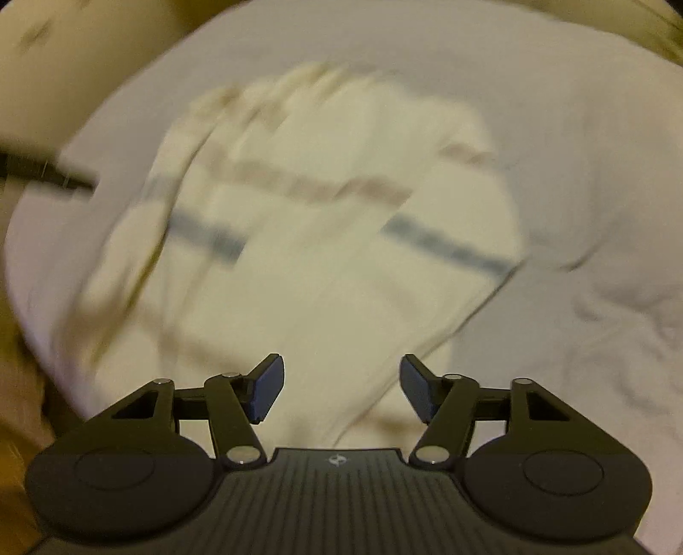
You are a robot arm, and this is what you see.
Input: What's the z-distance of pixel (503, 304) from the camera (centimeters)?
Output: about 25.9 centimeters
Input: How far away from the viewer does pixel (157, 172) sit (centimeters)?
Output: about 38.0 centimeters
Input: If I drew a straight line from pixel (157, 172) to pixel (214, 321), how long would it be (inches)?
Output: about 10.6 inches
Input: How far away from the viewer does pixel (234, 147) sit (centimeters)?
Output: about 38.4 centimeters
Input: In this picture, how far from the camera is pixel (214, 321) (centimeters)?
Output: about 28.4 centimeters
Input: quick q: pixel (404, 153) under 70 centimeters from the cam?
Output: yep
